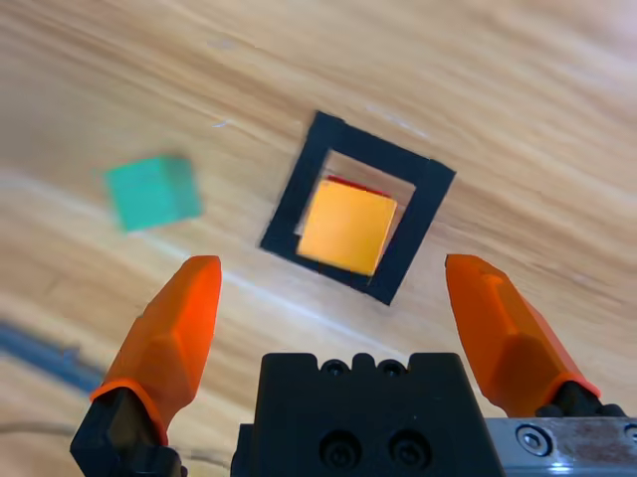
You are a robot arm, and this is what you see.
In this gripper camera view, is the yellow cube located at (348, 223) narrow enough to fit between fingers that open to 5.6 cm? Return JSON.
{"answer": true}
From this view, does the green cube located at (153, 191) appear narrower than 2 cm? Return JSON.
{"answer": false}
Relative to the yellow cube located at (348, 223), which way is the green cube located at (153, 191) in the photo: right or left? Return JSON.
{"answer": "left"}
